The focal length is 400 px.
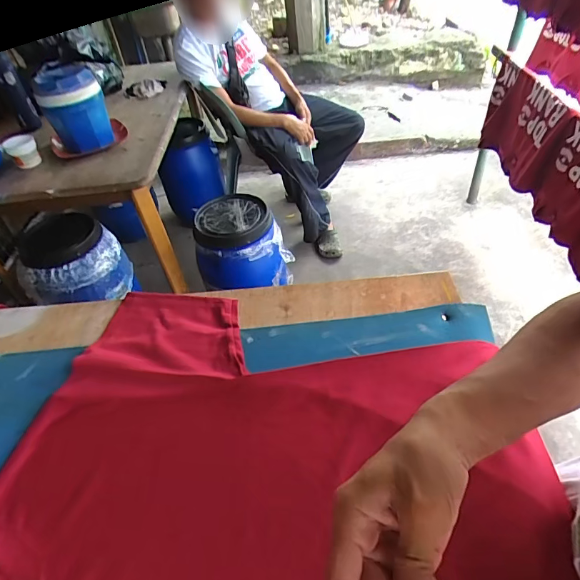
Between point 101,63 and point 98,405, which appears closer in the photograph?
point 98,405

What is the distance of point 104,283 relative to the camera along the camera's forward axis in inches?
54.71

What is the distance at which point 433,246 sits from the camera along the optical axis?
1.876 m

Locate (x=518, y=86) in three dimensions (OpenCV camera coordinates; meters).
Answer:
(0.864, -0.772, 1.522)

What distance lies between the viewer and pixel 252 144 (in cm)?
166.9

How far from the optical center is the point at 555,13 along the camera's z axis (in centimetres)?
121.1

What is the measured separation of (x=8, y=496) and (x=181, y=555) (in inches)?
7.63

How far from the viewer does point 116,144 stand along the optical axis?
1.280m

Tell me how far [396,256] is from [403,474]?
1698mm

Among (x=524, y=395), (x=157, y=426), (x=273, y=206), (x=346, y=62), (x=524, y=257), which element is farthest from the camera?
(x=346, y=62)

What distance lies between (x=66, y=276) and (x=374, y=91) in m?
2.227

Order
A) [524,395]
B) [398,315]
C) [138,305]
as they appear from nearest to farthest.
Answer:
[524,395], [398,315], [138,305]

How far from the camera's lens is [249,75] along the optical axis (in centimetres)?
165.8

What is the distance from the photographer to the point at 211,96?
1.573 metres

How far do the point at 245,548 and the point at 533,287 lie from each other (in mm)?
1671

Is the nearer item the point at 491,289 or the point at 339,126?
the point at 491,289

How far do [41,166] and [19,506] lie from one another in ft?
3.719

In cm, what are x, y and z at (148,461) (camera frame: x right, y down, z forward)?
(-15.1, 18.3, 42.9)

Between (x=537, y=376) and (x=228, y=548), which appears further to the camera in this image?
(x=228, y=548)

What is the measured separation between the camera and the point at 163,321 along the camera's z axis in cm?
57.0

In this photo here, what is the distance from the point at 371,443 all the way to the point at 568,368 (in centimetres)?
19.8

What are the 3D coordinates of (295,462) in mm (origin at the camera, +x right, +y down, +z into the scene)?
(6, 180, 419)

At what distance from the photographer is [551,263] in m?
1.730
